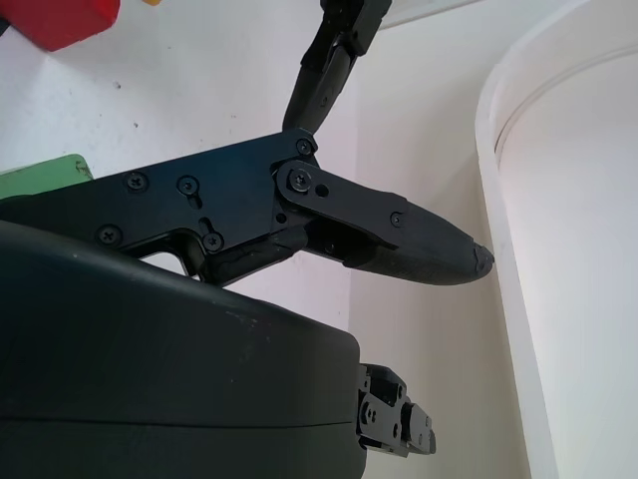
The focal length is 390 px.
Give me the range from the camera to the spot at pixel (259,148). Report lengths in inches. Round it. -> 3 in
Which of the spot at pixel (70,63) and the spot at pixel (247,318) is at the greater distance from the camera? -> The spot at pixel (70,63)
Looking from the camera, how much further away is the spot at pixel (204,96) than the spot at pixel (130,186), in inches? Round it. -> 10 in
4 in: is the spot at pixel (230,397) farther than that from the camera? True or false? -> False
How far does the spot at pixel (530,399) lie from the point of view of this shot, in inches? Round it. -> 22 in
